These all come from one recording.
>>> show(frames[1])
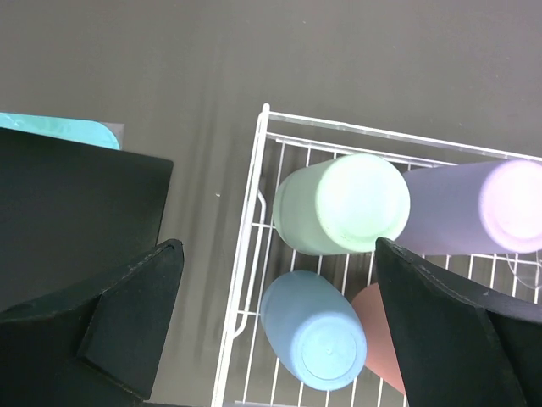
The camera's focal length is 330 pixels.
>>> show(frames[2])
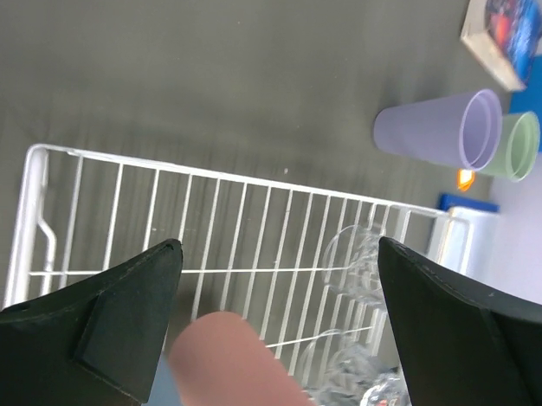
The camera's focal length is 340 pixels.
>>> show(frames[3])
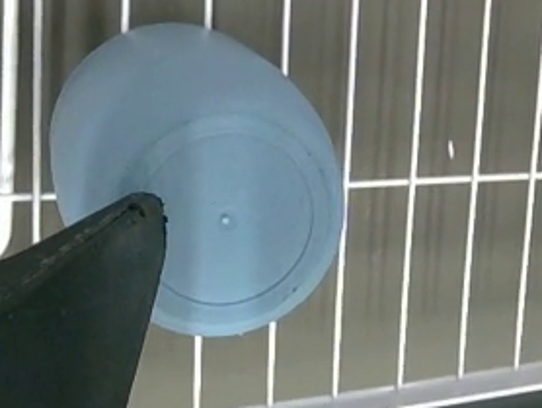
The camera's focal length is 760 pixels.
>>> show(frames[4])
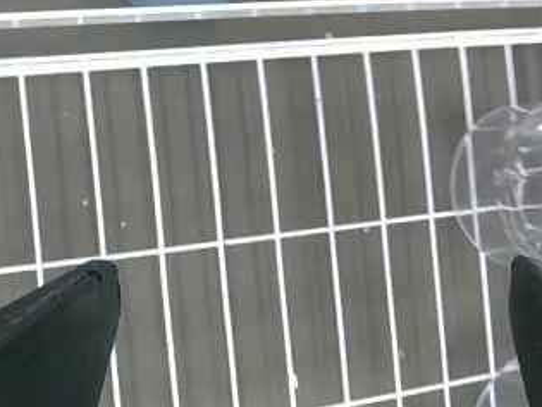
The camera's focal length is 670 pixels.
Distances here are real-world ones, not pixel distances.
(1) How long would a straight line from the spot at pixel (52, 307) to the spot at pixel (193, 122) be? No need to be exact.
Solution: 240 millimetres
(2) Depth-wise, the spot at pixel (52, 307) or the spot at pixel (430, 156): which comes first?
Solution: the spot at pixel (52, 307)
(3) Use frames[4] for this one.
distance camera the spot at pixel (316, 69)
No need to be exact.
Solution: 361 millimetres
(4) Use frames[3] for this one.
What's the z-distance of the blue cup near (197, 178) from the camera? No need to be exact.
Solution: 157 millimetres
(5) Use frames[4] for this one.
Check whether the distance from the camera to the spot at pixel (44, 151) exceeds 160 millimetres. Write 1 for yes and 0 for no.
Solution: 1
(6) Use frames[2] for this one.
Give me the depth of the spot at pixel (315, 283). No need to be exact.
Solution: 438 millimetres
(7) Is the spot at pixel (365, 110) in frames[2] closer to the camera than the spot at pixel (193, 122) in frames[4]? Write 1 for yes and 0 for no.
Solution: 0
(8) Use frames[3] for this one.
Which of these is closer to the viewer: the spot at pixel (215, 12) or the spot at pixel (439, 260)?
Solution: the spot at pixel (215, 12)
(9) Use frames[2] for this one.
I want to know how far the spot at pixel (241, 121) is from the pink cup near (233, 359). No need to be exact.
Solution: 219 millimetres
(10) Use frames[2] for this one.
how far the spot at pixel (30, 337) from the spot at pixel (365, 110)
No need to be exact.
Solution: 435 millimetres
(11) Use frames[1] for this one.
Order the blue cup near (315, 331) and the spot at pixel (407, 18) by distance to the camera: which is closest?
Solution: the blue cup near (315, 331)
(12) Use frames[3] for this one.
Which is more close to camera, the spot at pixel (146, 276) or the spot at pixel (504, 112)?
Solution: the spot at pixel (146, 276)
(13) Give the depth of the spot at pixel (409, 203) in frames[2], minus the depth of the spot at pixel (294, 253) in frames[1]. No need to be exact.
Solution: 164 millimetres
